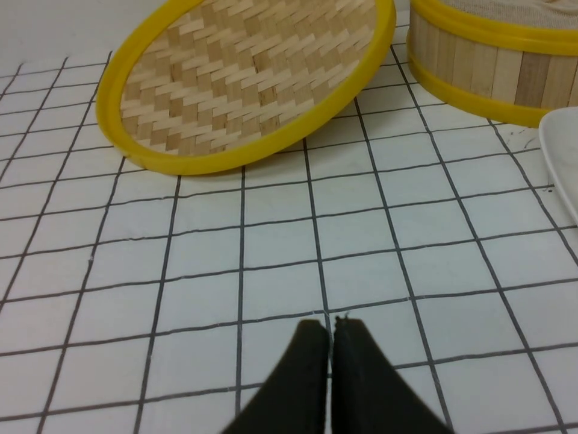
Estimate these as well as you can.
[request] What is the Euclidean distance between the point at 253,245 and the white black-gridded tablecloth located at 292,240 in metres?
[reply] About 0.025 meters
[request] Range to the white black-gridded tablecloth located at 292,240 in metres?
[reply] About 0.347 meters
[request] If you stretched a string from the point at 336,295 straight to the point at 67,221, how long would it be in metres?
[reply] About 0.209 meters
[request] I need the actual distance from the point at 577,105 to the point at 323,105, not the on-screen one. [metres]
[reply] About 0.181 meters
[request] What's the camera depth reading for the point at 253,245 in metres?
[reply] About 0.350 meters
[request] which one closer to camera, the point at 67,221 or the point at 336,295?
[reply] The point at 336,295
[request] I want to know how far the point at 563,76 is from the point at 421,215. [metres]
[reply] About 0.144 meters
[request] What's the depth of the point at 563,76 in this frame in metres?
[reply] About 0.371 meters
